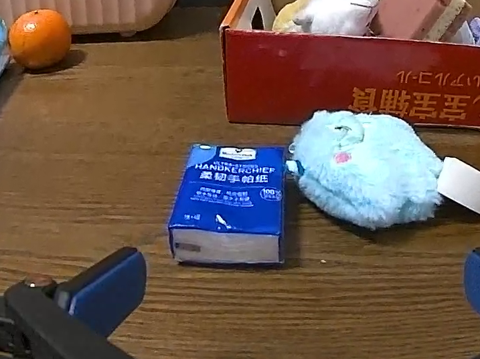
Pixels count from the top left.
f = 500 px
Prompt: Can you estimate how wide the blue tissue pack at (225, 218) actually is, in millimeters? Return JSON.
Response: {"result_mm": 52}

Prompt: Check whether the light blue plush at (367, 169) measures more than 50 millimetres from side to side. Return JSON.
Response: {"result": true}

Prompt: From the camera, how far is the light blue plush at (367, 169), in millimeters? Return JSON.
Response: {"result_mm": 252}

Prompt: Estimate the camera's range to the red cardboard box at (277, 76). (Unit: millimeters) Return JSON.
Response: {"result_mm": 337}

